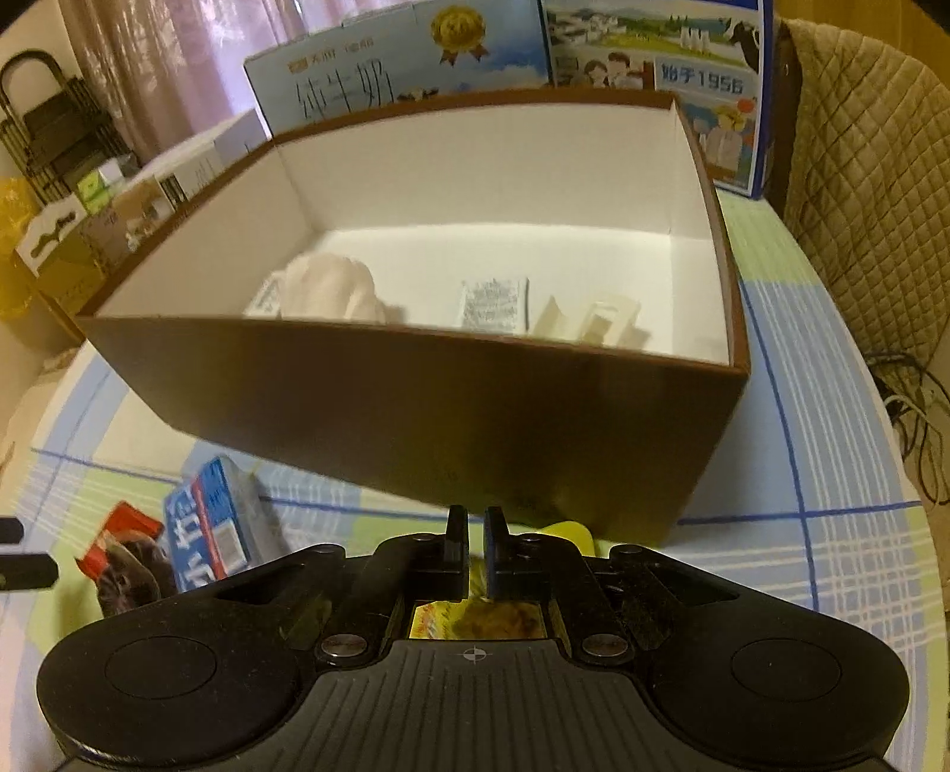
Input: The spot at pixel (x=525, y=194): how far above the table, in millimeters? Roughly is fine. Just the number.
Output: 31
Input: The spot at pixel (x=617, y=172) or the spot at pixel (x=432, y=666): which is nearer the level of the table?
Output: spot at pixel (x=617, y=172)
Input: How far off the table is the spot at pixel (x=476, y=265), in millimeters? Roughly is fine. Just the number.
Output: 0
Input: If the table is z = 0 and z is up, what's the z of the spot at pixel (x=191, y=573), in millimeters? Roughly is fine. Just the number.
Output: 31
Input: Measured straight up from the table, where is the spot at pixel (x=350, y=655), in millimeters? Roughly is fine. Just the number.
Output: 129
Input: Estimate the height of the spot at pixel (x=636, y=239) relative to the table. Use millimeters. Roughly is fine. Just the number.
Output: 0
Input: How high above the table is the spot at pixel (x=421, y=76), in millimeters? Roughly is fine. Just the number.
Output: 125
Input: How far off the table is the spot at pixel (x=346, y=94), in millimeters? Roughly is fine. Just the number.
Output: 126
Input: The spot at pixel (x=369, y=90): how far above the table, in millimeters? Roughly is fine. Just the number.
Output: 123
